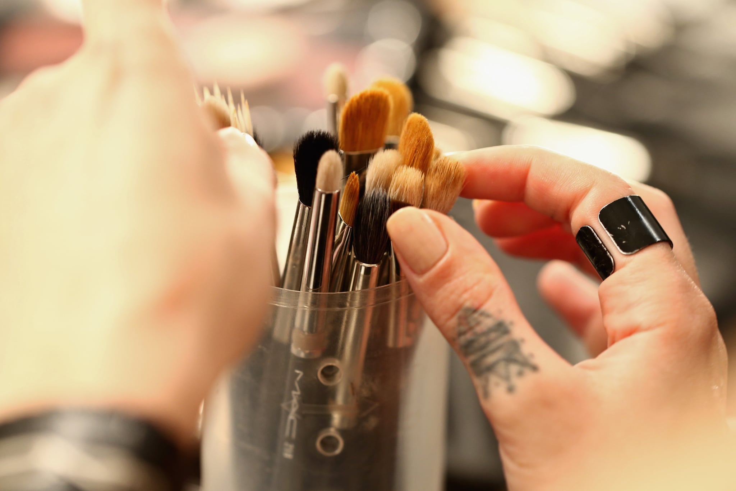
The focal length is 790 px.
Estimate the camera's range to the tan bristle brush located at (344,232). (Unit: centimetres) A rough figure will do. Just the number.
21
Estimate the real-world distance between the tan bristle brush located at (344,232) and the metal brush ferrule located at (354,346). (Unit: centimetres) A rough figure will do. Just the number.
3
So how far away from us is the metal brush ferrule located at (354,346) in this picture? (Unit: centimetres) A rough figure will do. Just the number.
20
